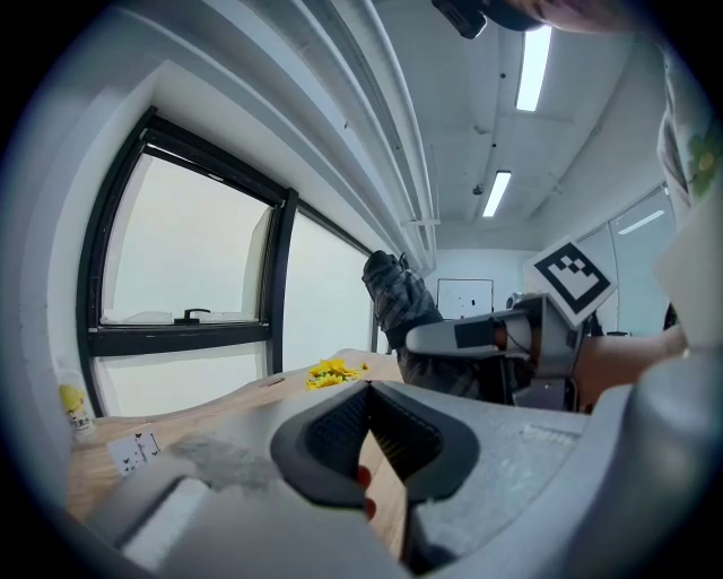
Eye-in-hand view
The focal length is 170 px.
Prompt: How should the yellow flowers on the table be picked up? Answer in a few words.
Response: Gently, without crushing the petals.

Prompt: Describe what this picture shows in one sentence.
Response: A fisheye view from a gripper shows its dark jaws over a wooden table with yellow flowers, beside black-framed windows in a white room with ceiling lights.

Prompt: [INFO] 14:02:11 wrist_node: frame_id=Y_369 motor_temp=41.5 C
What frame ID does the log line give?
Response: The frame ID is Y_369.

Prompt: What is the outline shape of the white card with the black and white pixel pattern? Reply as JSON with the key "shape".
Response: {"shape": "square"}

Prompt: Checking: how far is pixel <458, 312> from my camera right now? Roughly is fine.
Response: 311 cm

Prompt: For this image, is the camera closer to pixel <275, 330> or not, when compared with the spot at <398, 300>? Yes or no?
Response: no

